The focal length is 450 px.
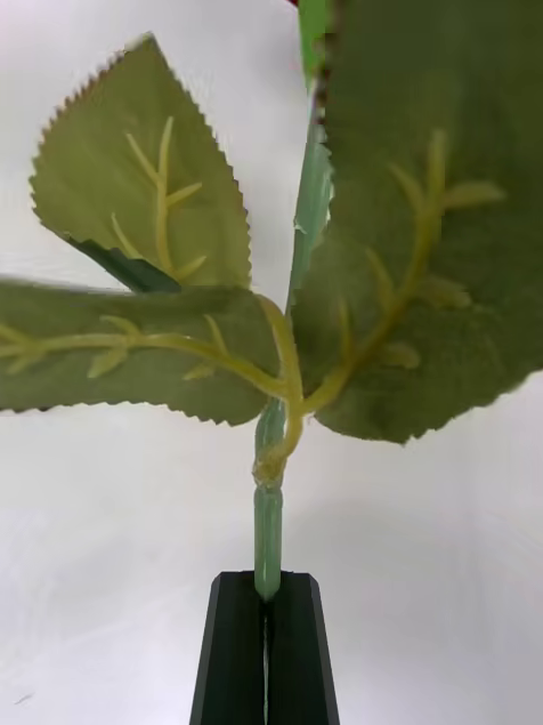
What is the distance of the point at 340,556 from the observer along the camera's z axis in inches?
7.23

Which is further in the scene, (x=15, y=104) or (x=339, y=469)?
(x=339, y=469)

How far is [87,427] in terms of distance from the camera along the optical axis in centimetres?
16.1

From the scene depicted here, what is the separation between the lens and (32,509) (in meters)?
0.167

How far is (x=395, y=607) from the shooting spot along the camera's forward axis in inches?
7.59

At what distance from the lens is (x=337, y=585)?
0.614ft

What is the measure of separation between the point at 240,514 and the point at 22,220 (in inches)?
5.09

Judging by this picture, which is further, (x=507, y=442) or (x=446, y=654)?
(x=446, y=654)

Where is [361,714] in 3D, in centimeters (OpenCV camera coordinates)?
(4.2, 16.4, 20.7)

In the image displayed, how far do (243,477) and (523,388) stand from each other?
4.44 inches

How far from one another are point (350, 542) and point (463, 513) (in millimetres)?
48

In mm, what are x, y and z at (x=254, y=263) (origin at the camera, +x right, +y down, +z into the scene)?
(-6, -34, 151)

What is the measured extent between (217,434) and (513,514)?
12.8 cm

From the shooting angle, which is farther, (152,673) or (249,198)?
(152,673)

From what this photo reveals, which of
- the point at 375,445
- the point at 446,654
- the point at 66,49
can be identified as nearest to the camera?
the point at 66,49

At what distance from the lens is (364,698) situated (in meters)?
0.204

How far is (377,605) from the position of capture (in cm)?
19.2

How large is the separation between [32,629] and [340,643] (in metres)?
0.130

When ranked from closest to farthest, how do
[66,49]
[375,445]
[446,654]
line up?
1. [66,49]
2. [375,445]
3. [446,654]

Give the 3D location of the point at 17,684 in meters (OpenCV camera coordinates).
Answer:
(-0.107, 0.136, 0.186)

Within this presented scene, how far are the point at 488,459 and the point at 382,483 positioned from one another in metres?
0.044

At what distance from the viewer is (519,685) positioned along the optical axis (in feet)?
0.691

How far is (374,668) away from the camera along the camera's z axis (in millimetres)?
200
